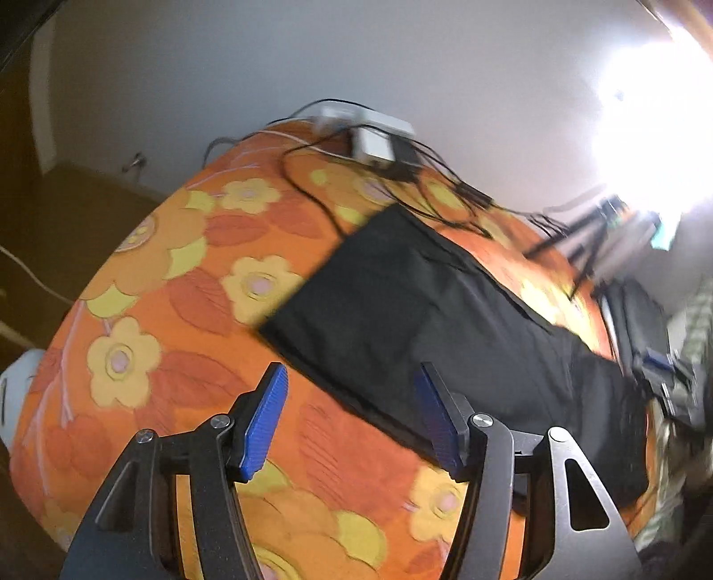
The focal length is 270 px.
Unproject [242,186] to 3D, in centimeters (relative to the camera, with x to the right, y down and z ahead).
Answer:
(-12.0, -11.9, 26.7)

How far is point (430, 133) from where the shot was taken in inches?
15.56

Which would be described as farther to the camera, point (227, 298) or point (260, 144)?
point (260, 144)

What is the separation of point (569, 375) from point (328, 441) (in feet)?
0.952

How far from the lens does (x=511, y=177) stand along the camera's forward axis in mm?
409

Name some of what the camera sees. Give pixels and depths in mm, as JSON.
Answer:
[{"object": "orange flowered bedspread", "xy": [178, 312], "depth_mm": 168}]

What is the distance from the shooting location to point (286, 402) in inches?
6.21

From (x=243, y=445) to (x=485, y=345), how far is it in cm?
22.2

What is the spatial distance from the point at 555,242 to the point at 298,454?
0.439 m

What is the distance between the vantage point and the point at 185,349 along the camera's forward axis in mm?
156

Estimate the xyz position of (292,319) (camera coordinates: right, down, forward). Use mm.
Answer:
(-43, 18, 192)

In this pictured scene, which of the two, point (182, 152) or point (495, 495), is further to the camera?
point (182, 152)

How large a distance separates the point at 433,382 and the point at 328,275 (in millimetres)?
147

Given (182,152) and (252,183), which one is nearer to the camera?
(252,183)

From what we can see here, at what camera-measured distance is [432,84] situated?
1.074 ft

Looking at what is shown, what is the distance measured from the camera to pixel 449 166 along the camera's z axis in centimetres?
43.0

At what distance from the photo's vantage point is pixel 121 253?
0.175m

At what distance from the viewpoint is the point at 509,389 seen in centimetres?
20.8
